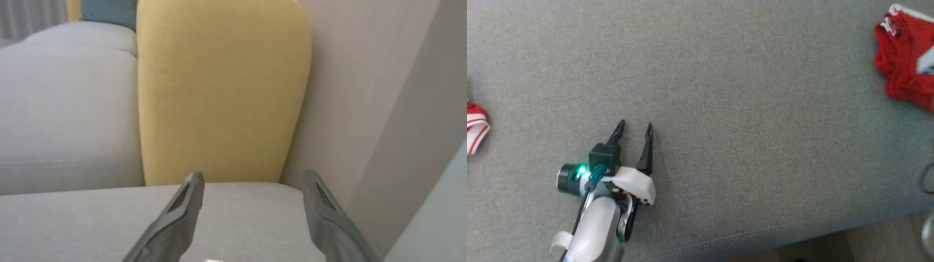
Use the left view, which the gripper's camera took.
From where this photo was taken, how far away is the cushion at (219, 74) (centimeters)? 40.8 centimeters
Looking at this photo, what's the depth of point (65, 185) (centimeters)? 44.7 centimeters
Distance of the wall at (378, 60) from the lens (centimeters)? 35.9 centimeters
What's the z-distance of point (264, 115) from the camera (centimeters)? 46.4 centimeters
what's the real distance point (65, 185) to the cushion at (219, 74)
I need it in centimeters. 34.2 centimeters
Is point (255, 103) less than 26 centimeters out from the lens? nope
